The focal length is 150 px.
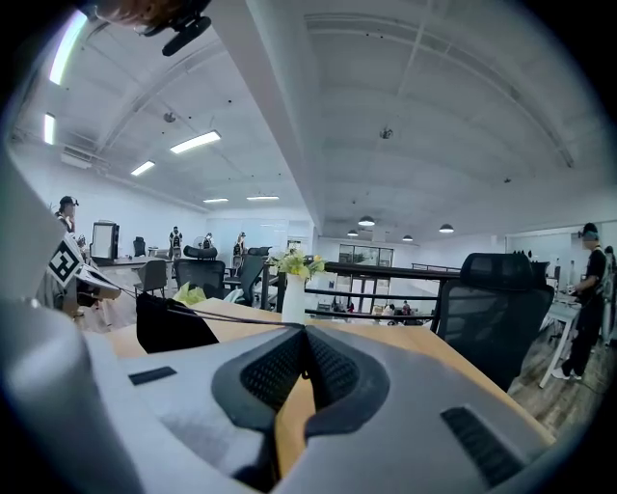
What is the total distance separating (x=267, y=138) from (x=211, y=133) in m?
1.415

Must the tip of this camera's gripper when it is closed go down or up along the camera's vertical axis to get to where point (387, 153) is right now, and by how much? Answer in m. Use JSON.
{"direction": "up", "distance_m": 2.307}

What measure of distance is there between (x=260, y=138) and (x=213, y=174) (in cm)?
238.8

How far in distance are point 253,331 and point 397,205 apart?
5951mm

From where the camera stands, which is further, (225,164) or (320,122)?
(225,164)

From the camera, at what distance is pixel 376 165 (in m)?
3.164

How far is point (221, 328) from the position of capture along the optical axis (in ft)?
1.553

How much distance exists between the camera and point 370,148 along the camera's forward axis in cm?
264.8

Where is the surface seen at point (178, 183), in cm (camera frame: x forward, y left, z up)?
(403.9, 481.1, 257.5)

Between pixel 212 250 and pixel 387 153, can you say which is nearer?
pixel 212 250

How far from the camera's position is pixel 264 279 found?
3.826 feet

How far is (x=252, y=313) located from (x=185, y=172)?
555.7 centimetres

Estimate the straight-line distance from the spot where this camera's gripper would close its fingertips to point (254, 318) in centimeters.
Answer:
60.3

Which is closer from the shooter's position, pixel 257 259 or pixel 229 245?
pixel 257 259

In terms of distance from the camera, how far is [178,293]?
1.004 metres

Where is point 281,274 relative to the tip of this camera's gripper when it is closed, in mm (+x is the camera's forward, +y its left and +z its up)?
(1046, 213, -121)

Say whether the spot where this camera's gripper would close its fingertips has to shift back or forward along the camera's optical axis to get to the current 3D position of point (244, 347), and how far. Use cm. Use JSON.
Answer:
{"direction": "back", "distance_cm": 4.0}

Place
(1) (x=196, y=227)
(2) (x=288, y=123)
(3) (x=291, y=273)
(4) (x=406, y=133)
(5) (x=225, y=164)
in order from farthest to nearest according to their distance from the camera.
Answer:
(1) (x=196, y=227), (5) (x=225, y=164), (4) (x=406, y=133), (2) (x=288, y=123), (3) (x=291, y=273)

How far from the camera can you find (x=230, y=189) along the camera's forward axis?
4949 mm

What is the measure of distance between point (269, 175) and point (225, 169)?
1.395 meters

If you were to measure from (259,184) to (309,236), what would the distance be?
258.2 centimetres

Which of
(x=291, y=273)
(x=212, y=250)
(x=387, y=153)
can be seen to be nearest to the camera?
(x=291, y=273)

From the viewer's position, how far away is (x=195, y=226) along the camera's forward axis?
5.050 meters

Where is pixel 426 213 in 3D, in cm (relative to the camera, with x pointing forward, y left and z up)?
(473.9, -470.2, 156.1)

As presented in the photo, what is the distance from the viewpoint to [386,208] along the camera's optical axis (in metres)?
5.186

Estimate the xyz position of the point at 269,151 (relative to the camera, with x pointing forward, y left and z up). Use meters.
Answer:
(3.149, 0.971, 2.531)

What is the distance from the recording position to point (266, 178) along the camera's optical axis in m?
4.410
